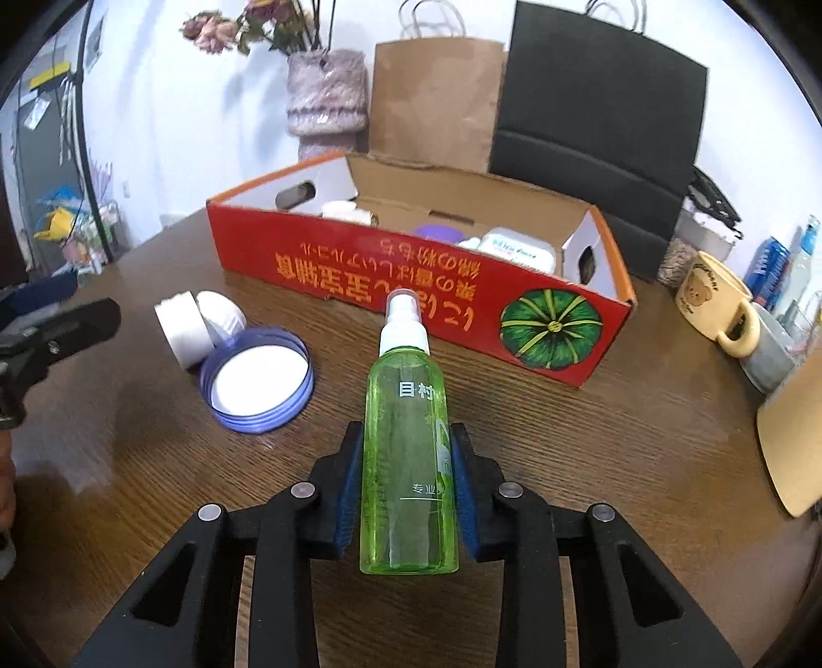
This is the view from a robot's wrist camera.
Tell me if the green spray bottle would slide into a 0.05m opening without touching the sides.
Yep
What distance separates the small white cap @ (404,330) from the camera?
Its depth is about 0.137m.
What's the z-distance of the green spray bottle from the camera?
I'd estimate 0.083m.
